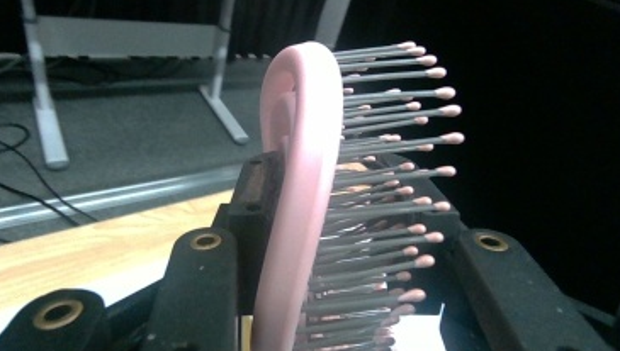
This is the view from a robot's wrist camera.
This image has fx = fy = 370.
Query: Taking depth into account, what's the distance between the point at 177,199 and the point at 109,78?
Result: about 0.89 metres
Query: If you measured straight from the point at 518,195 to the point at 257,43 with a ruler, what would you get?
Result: about 1.82 metres
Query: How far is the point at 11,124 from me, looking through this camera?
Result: about 1.35 metres
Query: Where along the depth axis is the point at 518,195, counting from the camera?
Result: about 1.10 metres
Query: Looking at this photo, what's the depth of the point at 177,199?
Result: about 1.33 metres
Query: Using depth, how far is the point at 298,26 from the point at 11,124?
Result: about 1.74 metres
